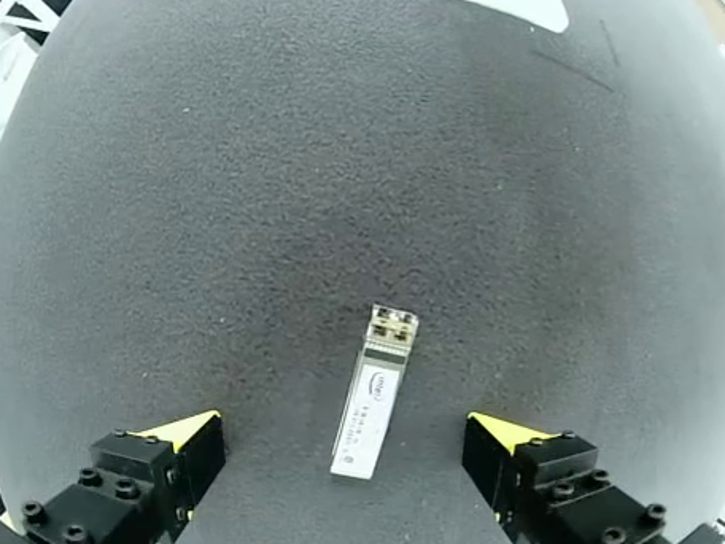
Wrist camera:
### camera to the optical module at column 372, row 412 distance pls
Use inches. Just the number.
3.8

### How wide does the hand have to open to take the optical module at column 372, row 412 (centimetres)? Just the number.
1.4

